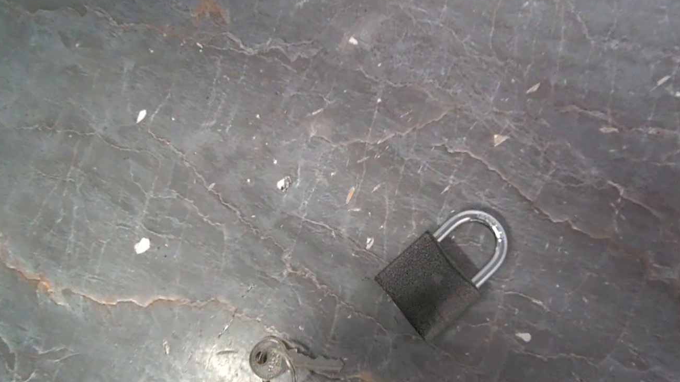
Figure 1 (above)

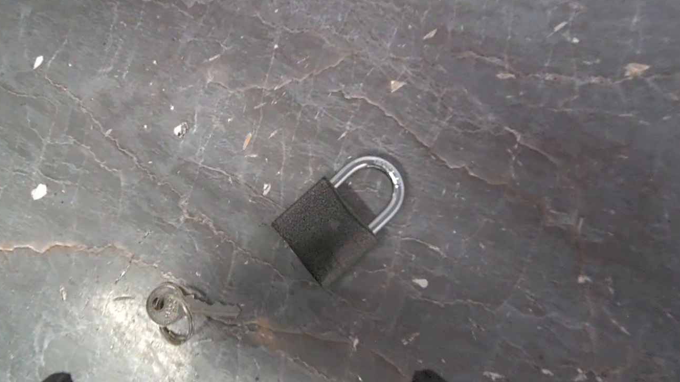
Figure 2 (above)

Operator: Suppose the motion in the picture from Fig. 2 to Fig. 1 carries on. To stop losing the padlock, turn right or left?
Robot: Right.
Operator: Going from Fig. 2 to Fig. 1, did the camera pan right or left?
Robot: Left.
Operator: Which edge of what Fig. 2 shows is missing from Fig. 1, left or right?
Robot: Right.
